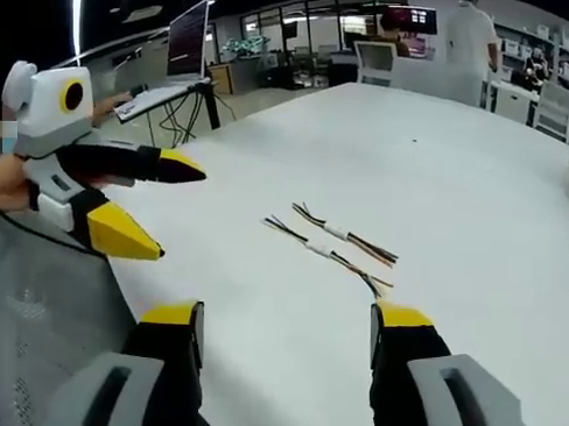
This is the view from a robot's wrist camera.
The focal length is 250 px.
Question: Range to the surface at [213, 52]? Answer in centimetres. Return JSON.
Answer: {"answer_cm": 452.7}

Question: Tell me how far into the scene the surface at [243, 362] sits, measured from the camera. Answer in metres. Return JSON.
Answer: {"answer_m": 0.184}

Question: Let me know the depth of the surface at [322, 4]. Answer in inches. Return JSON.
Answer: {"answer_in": 137.3}

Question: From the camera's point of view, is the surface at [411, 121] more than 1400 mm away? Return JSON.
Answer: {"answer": false}

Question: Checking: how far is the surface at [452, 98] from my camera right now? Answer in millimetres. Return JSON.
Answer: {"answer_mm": 793}

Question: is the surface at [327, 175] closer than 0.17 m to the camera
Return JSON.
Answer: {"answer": false}

